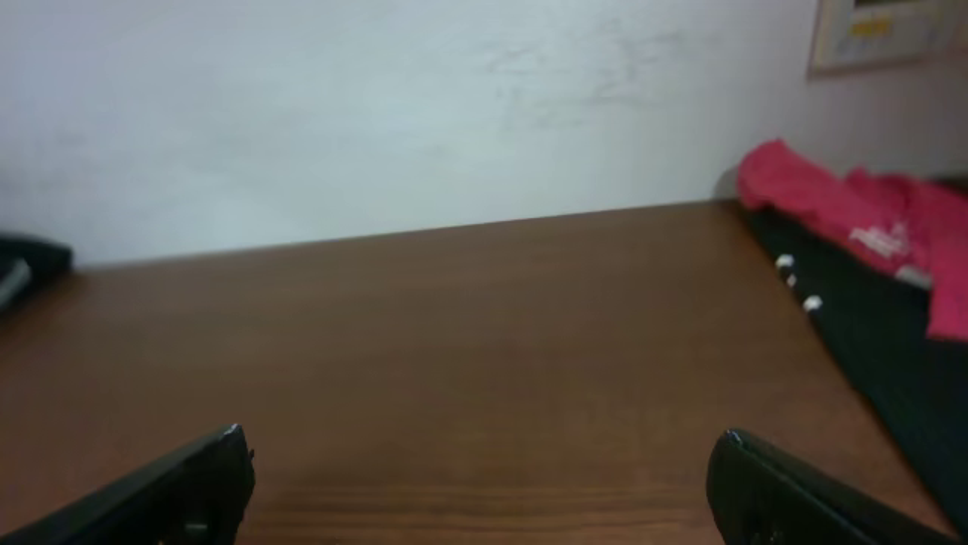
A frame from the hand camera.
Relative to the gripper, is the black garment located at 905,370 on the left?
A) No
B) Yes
A
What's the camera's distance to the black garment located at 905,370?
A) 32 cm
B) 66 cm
A
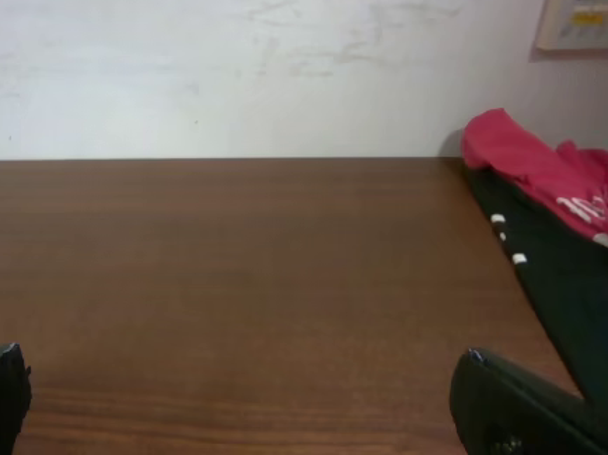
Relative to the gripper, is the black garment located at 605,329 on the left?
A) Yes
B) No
B
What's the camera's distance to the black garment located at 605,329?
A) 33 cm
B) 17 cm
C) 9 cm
A
